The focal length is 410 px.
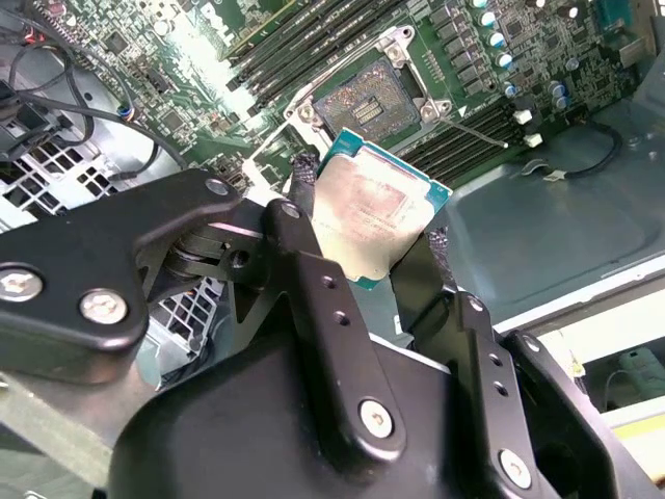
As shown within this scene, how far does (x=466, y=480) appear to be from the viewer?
0.067m

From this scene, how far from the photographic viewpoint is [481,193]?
0.309 meters

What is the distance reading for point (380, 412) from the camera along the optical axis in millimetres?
65

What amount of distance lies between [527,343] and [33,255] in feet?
0.376

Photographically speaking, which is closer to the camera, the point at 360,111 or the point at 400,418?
the point at 400,418

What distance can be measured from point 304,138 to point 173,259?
20.5 centimetres

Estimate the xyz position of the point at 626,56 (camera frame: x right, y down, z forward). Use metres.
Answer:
(0.176, -0.114, 0.243)

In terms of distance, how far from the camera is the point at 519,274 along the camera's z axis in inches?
9.04

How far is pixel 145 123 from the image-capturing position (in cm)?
30.1

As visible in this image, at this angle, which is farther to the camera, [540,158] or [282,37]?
[540,158]

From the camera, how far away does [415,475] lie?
6.4 centimetres

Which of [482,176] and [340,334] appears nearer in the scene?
[340,334]

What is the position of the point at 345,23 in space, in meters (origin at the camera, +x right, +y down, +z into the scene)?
(0.009, -0.141, 0.257)

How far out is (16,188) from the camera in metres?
0.262

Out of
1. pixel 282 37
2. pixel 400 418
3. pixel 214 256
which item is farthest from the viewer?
pixel 282 37

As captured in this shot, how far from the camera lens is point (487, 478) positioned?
6.4 centimetres

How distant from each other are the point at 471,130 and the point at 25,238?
285mm

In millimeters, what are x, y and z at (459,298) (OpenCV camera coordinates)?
(38, 15, 120)

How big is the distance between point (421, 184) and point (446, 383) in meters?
0.075

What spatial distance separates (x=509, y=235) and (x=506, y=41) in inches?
4.92

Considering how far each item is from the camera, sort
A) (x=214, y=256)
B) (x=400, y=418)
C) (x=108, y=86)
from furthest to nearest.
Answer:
(x=108, y=86), (x=214, y=256), (x=400, y=418)

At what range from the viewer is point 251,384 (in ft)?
0.214

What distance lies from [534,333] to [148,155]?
30.1 centimetres
